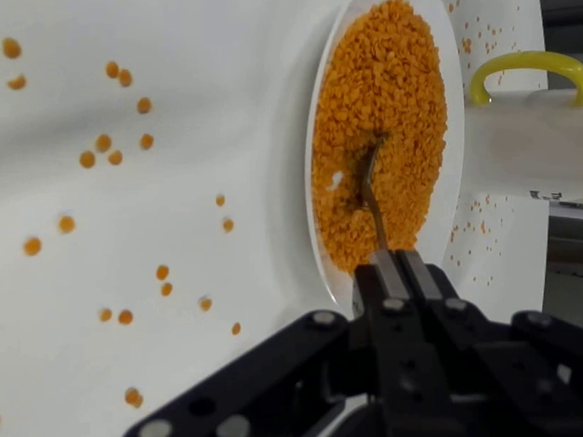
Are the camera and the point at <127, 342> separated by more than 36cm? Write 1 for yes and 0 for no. 0
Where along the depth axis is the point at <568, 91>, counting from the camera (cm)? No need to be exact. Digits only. 34
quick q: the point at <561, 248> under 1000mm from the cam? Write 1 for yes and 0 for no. 0
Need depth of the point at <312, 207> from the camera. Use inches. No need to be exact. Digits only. 8
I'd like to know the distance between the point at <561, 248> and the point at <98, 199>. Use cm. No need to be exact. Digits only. 277
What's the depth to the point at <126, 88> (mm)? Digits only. 141
